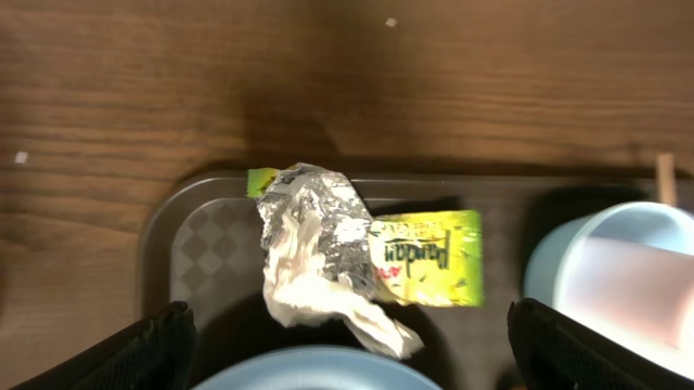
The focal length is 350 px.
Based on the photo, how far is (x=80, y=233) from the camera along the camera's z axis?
0.202 metres

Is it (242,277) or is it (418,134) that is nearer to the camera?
(242,277)

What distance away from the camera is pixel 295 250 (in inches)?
6.97

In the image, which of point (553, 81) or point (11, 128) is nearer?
point (11, 128)

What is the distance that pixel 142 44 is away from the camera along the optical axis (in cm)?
21.4

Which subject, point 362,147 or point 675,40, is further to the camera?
point 675,40

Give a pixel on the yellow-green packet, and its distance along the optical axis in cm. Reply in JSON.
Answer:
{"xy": [427, 258], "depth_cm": 21.3}

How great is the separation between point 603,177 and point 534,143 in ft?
0.196

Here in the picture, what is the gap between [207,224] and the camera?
0.209 m

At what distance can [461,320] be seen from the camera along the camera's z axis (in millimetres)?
230

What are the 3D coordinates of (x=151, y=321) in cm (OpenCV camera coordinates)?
(-4.5, 2.8, 7.9)

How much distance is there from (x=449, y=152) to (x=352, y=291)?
0.384 feet

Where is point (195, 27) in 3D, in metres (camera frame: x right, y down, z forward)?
(-0.097, -0.106, 0.219)

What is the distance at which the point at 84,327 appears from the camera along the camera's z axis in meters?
0.199

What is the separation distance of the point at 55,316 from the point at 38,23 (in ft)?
0.564

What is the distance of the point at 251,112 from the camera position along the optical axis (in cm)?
22.1

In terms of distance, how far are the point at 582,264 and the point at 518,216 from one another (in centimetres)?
4.7

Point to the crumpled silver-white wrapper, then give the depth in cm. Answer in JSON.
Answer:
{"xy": [315, 244], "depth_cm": 18.0}

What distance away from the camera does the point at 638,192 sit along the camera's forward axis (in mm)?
255
